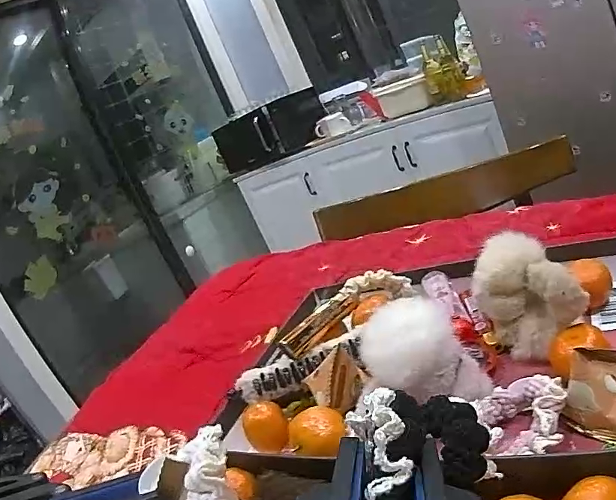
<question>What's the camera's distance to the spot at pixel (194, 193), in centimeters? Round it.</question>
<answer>228 centimeters.</answer>
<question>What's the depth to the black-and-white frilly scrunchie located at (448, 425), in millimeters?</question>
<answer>122 millimeters.</answer>
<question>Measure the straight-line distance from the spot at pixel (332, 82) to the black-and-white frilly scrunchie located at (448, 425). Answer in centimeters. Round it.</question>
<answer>237 centimeters.</answer>
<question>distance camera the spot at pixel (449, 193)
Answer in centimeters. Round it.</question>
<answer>83 centimeters.</answer>
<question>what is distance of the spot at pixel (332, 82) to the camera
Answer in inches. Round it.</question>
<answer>91 inches.</answer>
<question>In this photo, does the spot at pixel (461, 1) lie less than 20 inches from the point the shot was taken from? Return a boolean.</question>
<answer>False</answer>
